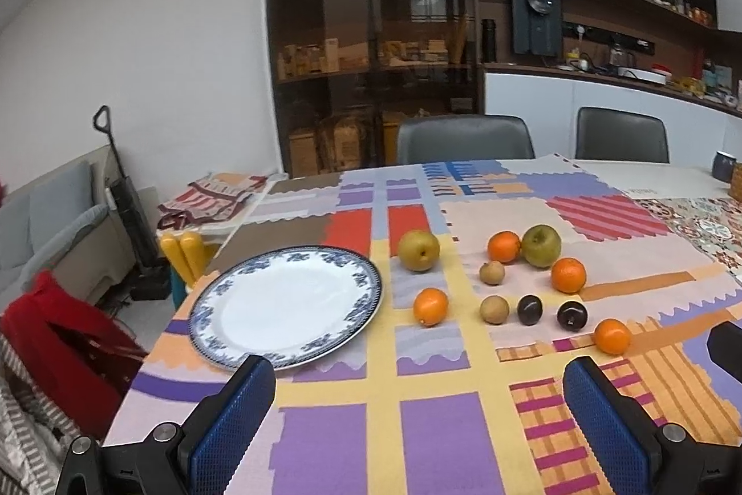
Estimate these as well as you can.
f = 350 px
Q: To bring the green apple to the middle of the view, should the image content be dragged right or left?
(a) left
(b) right
A: a
Q: If the pear were shoved straight toward the green apple, which way would it slide in the camera's view, left or right?
(a) right
(b) left
A: a
